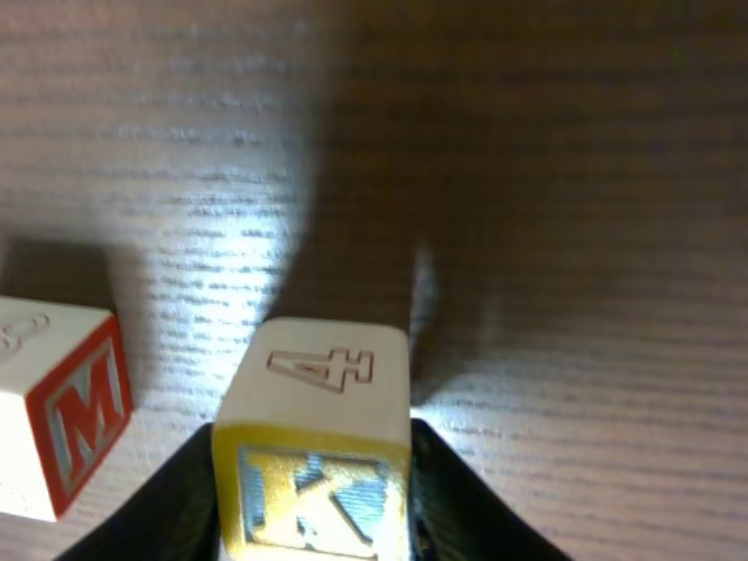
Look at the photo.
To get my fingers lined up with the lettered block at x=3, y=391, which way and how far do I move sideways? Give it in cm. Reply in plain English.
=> With respect to the gripper tips, the lateral displacement of the lettered block at x=3, y=391 is 4.9cm left.
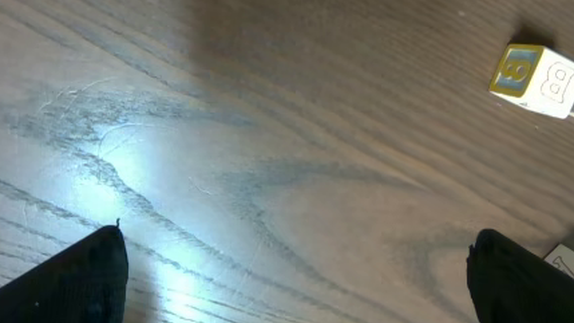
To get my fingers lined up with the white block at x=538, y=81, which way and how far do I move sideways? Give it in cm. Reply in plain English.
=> With respect to the gripper tips, the lateral displacement of the white block at x=538, y=81 is 12.4cm right.
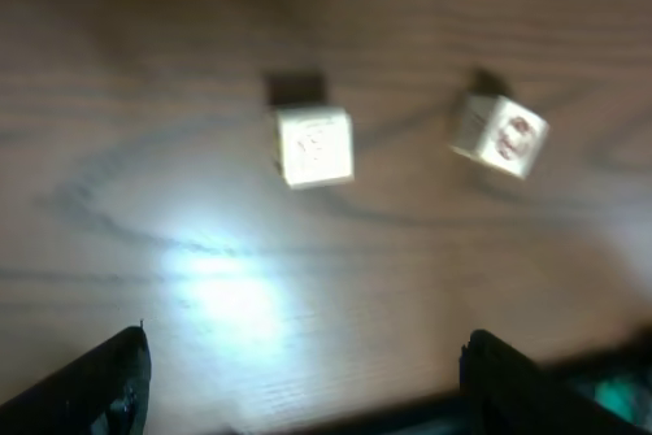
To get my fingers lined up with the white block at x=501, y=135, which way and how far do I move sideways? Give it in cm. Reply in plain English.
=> With respect to the gripper tips, the lateral displacement of the white block at x=501, y=135 is 9.6cm right.
